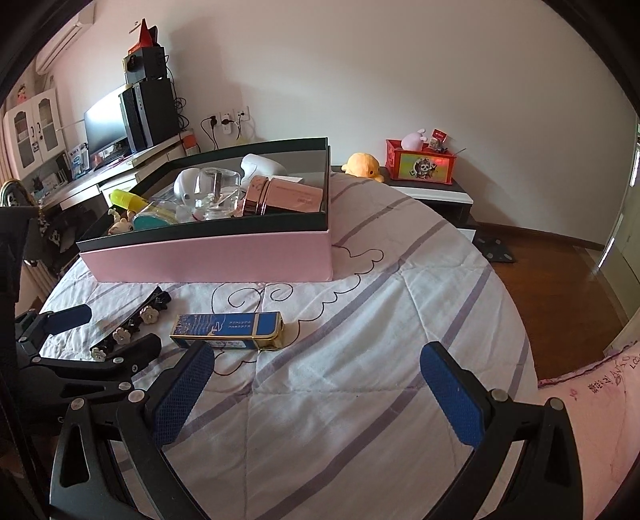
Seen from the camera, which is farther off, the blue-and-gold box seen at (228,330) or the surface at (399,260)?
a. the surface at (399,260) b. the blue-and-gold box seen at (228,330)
a
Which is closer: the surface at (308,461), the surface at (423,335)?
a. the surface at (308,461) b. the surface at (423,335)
a
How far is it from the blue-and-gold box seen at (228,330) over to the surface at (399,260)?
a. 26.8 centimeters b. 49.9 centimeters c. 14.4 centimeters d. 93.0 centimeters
c
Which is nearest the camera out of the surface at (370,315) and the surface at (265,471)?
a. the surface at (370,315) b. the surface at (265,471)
b
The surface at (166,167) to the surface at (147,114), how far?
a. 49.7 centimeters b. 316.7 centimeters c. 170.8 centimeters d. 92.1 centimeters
d
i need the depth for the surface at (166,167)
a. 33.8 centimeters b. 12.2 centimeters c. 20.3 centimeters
a
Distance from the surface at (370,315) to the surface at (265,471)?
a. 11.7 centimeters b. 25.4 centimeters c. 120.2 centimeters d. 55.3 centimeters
a
